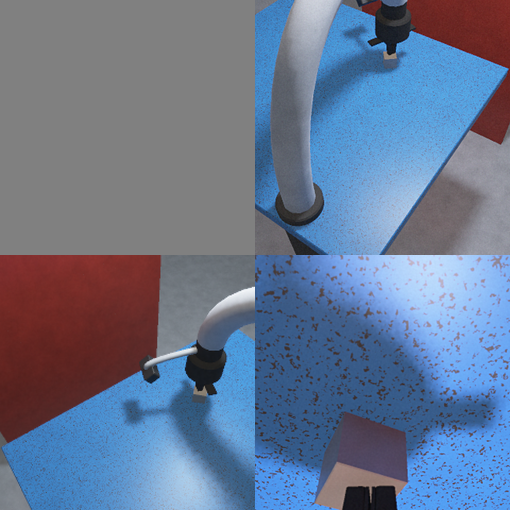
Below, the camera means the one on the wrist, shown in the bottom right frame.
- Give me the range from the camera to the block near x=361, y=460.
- about 13 cm
